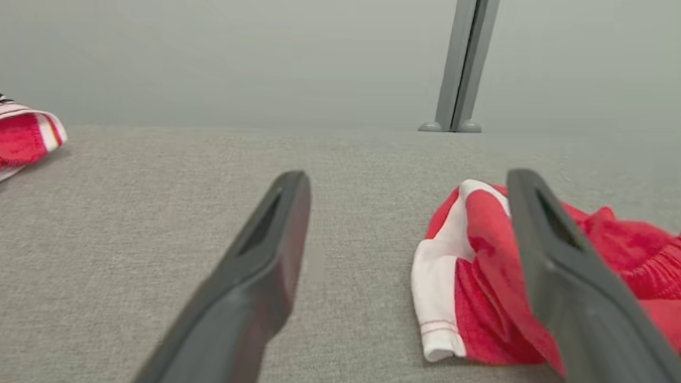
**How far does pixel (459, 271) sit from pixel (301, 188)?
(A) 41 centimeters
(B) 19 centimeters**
B

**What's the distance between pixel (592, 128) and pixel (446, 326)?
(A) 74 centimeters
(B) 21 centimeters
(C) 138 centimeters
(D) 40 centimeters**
A

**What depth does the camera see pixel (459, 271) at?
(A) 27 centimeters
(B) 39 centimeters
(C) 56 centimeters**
A

